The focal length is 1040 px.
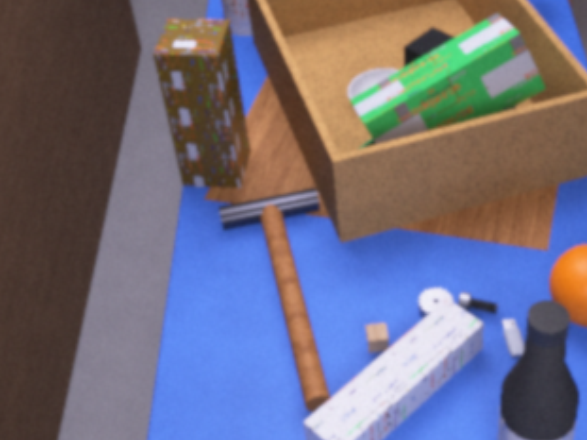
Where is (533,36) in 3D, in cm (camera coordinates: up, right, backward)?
(21.5, 28.2, -120.5)

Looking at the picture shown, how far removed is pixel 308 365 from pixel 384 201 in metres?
0.212

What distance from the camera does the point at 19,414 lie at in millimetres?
1627

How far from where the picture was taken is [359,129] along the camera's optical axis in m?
1.258

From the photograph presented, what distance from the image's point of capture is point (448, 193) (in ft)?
3.693

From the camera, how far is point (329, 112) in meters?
1.286

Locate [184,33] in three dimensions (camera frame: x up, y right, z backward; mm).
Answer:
(200, -117, -1104)

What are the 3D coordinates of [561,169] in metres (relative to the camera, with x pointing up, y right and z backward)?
(0.057, 0.298, -1.149)

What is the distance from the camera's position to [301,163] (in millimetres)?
1228

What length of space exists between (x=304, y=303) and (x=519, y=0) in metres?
0.459

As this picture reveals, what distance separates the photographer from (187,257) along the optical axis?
1139 millimetres

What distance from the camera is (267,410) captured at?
991 millimetres

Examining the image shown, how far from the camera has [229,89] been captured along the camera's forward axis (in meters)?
1.128

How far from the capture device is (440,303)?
3.408 ft
